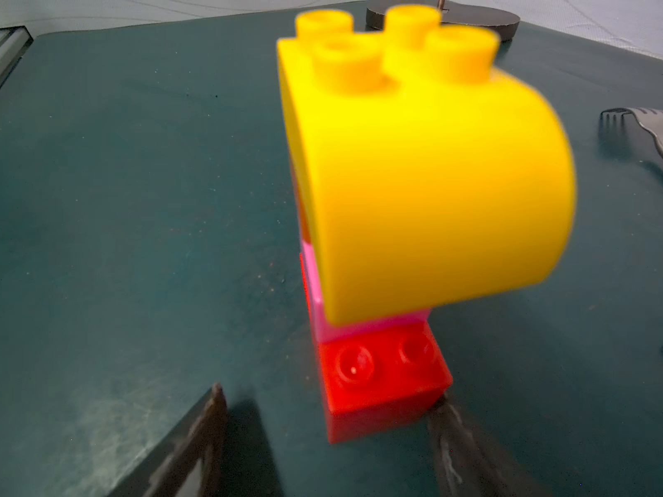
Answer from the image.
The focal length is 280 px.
- What's the distance to the point at 621,464 from the camera position? I need it in cm. Tell me briefly.
- 9.5cm.
- Find the depth of the point at 197,79. I need it in cm. Answer in a sentence.
- It's 28.7cm away.
- From this vantage point, how far off is the point at 195,268? I need it in cm. Tell me briefly.
- Roughly 13.5cm.
- What is the depth value of the point at 126,384? I need it in cm. Answer in a sentence.
- I'd estimate 10.0cm.
- The point at 293,435: less than 4cm from camera? (yes/no)
- no
